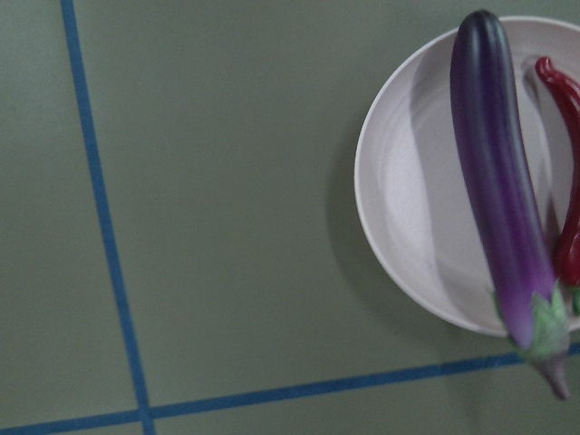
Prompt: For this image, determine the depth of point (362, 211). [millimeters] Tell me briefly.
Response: Point (362, 211) sits 290 mm from the camera.

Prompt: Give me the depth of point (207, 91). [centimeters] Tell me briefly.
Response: Point (207, 91) appears at a camera distance of 32.6 cm.

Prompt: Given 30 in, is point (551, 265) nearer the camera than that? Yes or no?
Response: yes

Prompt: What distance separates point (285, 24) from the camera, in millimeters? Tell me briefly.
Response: Point (285, 24) lies at roughly 322 mm from the camera.

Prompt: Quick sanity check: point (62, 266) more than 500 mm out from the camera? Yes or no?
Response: no

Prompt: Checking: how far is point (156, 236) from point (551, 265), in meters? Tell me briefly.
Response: The real-world distance between point (156, 236) and point (551, 265) is approximately 0.287 m.

